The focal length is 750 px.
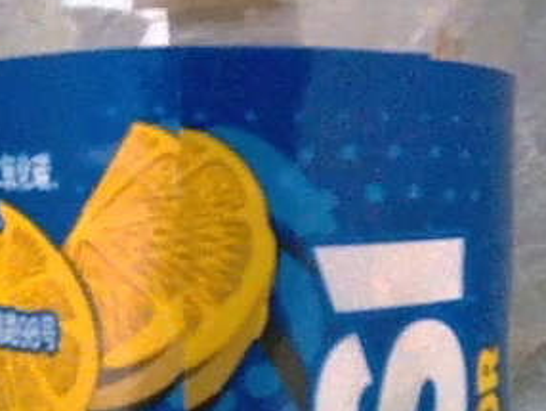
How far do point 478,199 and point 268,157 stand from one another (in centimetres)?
1.9

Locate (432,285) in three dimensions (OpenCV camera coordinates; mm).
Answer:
(12, 6, 56)

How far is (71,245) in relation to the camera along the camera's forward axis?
0.163 feet

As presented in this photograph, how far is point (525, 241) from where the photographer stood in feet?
0.38

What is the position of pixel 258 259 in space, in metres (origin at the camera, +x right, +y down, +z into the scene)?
(-0.001, 0.004, 0.050)

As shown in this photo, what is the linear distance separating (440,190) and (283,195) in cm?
1.3

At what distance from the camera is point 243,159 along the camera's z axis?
4.9 centimetres

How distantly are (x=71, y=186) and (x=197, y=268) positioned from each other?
0.01 meters

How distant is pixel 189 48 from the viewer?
0.160ft

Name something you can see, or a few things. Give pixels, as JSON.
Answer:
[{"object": "clear Pepsi bottle", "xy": [214, 387]}]

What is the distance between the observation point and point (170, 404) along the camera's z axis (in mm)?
49

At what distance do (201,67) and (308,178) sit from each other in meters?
0.01

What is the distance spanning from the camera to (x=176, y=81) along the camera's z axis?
0.05 m

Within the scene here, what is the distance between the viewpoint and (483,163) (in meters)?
0.06

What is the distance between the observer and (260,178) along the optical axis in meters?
0.05
